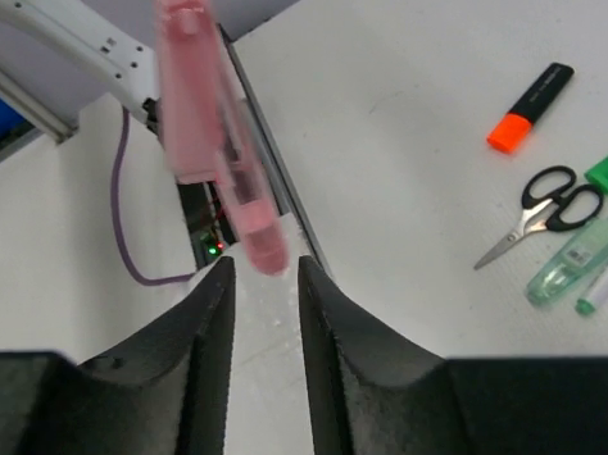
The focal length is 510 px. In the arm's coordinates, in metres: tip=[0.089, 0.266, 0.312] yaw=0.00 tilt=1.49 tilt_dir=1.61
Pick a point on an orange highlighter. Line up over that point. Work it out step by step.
Orange highlighter: pixel (516, 123)
Where the gripper would land: (267, 252)
Offset right in the picture: about 0.109 m
Offset up in the picture: about 0.242 m
Picture right, in the arm's axes = (cos(yaw), sin(yaw)) = (cos(0.00), sin(0.00)) = (1.000, 0.000)
Picture up, in the arm's axes = (-sin(yaw), cos(yaw)) = (0.000, 1.000)
Move = offset right * picture right + offset up * picture up = 0.109 * (1.000, 0.000) + 0.242 * (0.000, 1.000) = (0.109, 0.242) m
Target = tip + move = (0.089, 0.266) + (0.109, 0.242) = (0.198, 0.508) m
Length of the move = sqrt(0.109^2 + 0.242^2) = 0.265 m
Lined up to begin with (within 0.02 m)? 0.265 >= 0.02, so no
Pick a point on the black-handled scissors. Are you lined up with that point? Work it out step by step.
Black-handled scissors: pixel (534, 222)
Where the gripper would land: (267, 252)
Offset right in the picture: about 0.098 m
Offset up in the picture: about 0.147 m
Picture right, in the arm's axes = (cos(yaw), sin(yaw)) = (cos(0.00), sin(0.00)) = (1.000, 0.000)
Picture up, in the arm's axes = (-sin(yaw), cos(yaw)) = (0.000, 1.000)
Move = offset right * picture right + offset up * picture up = 0.098 * (1.000, 0.000) + 0.147 * (0.000, 1.000) = (0.098, 0.147) m
Target = tip + move = (0.089, 0.266) + (0.098, 0.147) = (0.187, 0.413) m
Length of the move = sqrt(0.098^2 + 0.147^2) = 0.177 m
Lined up (within 0.02 m)? 0.177 >= 0.02, so no
